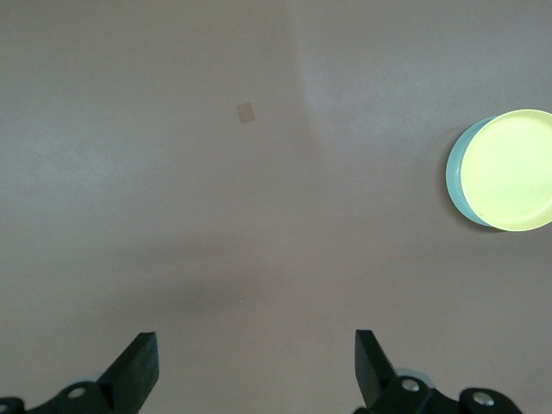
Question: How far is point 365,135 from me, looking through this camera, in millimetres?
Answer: It's roughly 539 mm from the lens.

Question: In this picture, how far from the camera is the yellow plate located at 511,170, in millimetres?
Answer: About 527 mm from the camera.

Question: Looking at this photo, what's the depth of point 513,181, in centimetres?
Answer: It's roughly 52.9 cm from the lens.

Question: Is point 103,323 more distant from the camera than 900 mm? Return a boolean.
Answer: False

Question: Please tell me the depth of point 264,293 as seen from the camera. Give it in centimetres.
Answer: The depth is 57.5 cm.

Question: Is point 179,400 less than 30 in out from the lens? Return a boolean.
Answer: True

